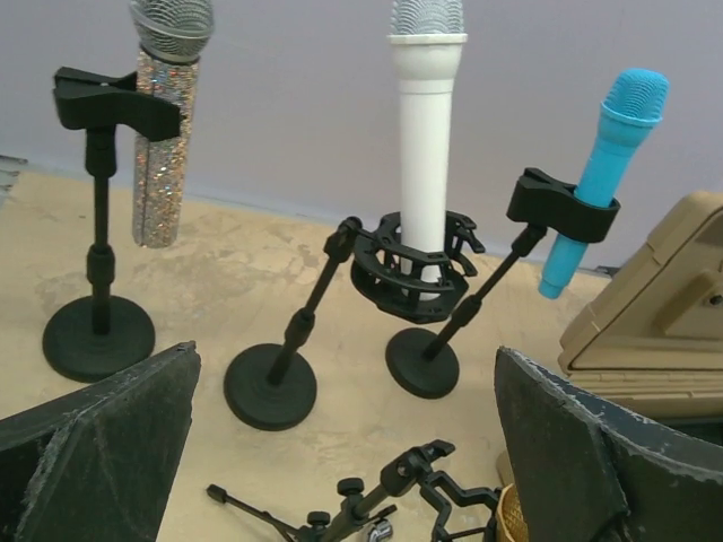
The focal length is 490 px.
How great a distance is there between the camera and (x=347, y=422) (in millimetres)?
586

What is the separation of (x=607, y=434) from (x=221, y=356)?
1.814ft

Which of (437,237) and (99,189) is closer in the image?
(437,237)

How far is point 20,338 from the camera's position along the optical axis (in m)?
0.516

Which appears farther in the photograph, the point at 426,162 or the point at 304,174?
the point at 304,174

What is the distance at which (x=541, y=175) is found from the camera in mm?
481

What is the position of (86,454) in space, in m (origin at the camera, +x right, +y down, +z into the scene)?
(-0.050, 0.033, 0.088)

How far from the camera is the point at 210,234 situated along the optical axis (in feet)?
2.325

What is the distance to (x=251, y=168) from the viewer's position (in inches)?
29.63

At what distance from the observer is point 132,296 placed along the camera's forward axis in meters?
0.596

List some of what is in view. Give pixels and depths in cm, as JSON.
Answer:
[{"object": "open tan hard case", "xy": [700, 294], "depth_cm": 50.1}]

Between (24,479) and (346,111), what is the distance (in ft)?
2.221

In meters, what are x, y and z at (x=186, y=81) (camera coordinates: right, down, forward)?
(-0.120, -0.130, 0.336)

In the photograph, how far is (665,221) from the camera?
420 mm

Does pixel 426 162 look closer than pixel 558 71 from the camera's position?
Yes

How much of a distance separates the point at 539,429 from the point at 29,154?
2.608 feet

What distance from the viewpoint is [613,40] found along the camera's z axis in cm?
65.9

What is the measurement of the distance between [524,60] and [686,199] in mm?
352
